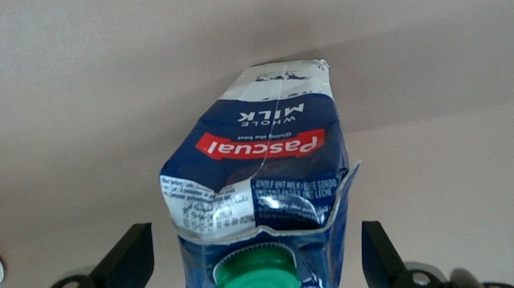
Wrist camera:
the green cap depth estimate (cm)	13
